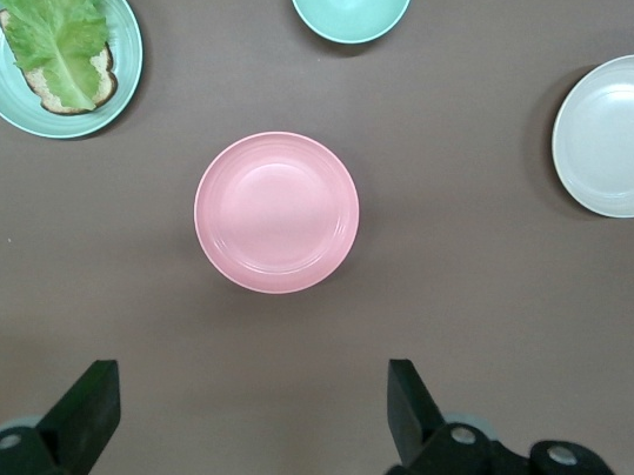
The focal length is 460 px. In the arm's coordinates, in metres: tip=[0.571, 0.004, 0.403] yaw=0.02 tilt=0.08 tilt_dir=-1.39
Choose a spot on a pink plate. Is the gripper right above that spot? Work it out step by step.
Pink plate: at (277, 212)
Where the gripper would land: (270, 193)
Offset right in the image ~ 0.008 m
Offset up in the image ~ -0.024 m
Image right, in the arm's axes = (cos(yaw), sin(yaw)) = (cos(0.02), sin(0.02)) = (1.000, 0.020)
Image up, in the arm's axes = (-sin(yaw), cos(yaw)) = (-0.020, 1.000)
Move = offset right * image right + offset up * image up = 0.008 * (1.000, 0.020) + (-0.024) * (-0.020, 1.000) = (0.008, -0.024) m
New position = tip + move = (0.571, 0.004) + (0.008, -0.024) = (0.579, -0.020) m
Distance to move = sqrt(0.008**2 + (-0.024)**2) = 0.025 m
Lined up (within 0.02 m)? 0.025 >= 0.02, so no
